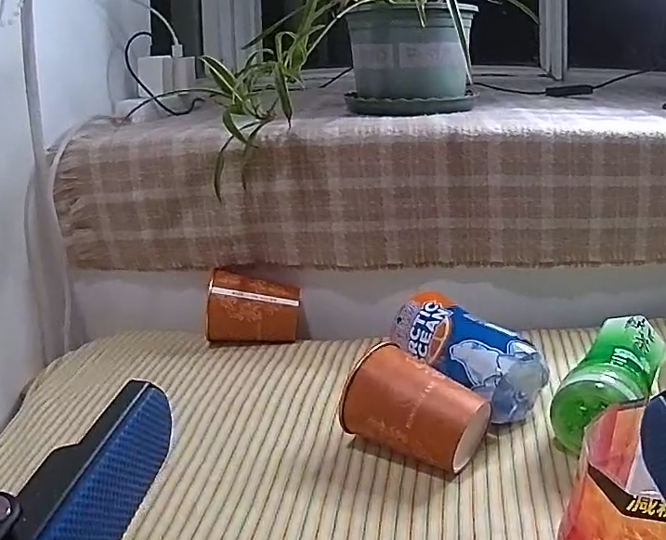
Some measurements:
<question>What distance is the spot at pixel [503, 276] from the camera at? In centimeters, please. Return JSON.</question>
<answer>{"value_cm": 51.7}</answer>
<question>Which sits further from the lens, the spot at pixel [30, 2] or the spot at pixel [540, 461]? Return JSON.</question>
<answer>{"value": "spot at pixel [30, 2]"}</answer>
<question>For the spot at pixel [367, 498] and the spot at pixel [342, 145], which is farther from the camera? Return JSON.</question>
<answer>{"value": "spot at pixel [342, 145]"}</answer>
<question>I want to know how far the spot at pixel [388, 109] is from the camera. In centimeters, please. Return JSON.</question>
<answer>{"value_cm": 55.1}</answer>
<question>Is the spot at pixel [94, 306] at less than 20 centimeters from the camera? Return JSON.</question>
<answer>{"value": false}</answer>
